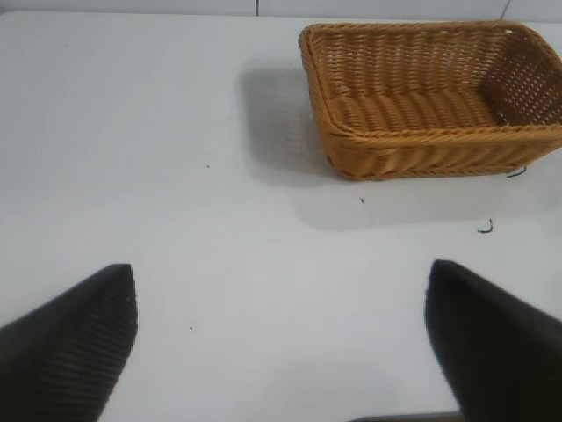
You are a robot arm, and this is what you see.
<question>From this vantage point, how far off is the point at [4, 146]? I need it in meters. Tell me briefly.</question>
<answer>Estimated at 0.474 m.</answer>
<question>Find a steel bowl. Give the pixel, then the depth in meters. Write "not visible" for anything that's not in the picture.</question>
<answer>not visible</answer>
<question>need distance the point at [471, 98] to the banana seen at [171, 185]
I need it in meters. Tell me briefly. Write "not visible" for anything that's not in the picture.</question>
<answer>not visible</answer>
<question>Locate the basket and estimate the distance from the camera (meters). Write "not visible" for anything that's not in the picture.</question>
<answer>[430, 98], 0.553 m</answer>
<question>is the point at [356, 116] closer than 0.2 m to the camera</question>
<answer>No</answer>
